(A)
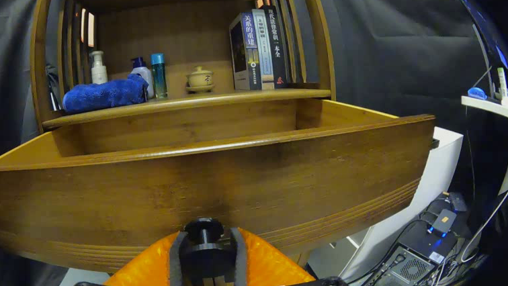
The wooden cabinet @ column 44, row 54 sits 22.5 cm from the camera.
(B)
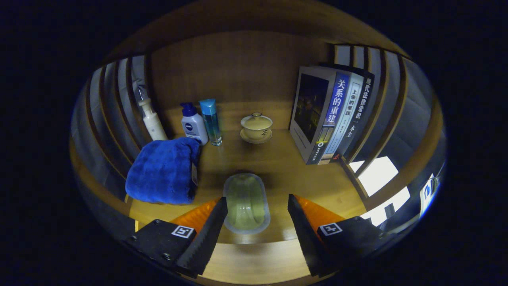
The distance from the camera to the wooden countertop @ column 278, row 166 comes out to 26.9 cm.
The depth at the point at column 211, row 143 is 34.1 cm.
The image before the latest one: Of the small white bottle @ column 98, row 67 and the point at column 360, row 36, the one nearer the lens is the small white bottle @ column 98, row 67.
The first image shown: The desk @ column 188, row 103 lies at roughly 32.9 cm from the camera.
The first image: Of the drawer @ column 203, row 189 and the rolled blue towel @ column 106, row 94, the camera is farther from the rolled blue towel.
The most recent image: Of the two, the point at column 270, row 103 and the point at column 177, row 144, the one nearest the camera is the point at column 177, row 144.
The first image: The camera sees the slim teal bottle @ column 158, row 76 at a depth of 54.8 cm.
